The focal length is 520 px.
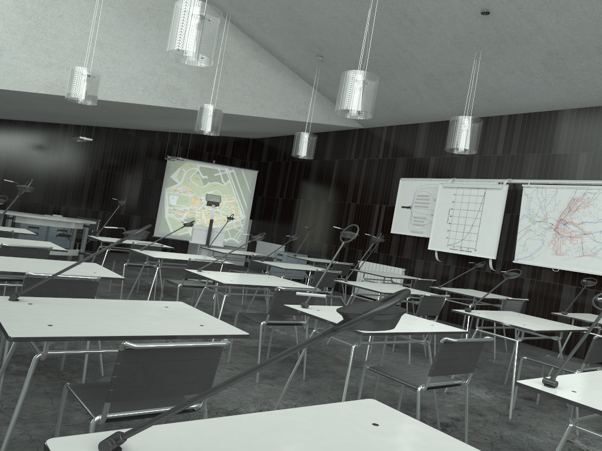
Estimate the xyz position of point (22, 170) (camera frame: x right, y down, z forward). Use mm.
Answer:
(-5497, -1083, 10274)

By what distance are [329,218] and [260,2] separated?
4.55 meters

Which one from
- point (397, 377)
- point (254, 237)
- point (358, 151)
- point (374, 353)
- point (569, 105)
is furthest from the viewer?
point (358, 151)

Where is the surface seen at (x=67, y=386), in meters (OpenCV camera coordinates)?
(-0.89, 0.61, 1.98)

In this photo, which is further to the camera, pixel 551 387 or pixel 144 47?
pixel 144 47

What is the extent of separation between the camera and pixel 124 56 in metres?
7.39

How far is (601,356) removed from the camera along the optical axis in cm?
370

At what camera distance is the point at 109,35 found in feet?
23.8

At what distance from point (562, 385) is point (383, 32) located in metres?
5.99

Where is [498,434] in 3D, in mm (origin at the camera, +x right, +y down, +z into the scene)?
(1267, 1347, 3350)

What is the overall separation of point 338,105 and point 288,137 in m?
7.54

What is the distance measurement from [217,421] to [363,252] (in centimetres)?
866

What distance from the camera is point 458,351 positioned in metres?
2.67

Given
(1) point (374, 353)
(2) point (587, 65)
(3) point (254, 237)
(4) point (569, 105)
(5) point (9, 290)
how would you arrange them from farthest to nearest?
(4) point (569, 105) → (2) point (587, 65) → (5) point (9, 290) → (1) point (374, 353) → (3) point (254, 237)

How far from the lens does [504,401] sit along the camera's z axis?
4.12 metres

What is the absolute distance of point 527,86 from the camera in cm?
699

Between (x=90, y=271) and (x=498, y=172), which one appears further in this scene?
(x=498, y=172)

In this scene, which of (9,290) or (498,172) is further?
(498,172)

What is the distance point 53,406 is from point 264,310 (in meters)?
4.10

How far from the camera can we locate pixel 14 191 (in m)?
10.2

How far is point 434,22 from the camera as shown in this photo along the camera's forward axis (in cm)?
650

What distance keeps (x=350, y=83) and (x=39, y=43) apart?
14.6 feet

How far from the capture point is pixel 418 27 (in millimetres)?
6714
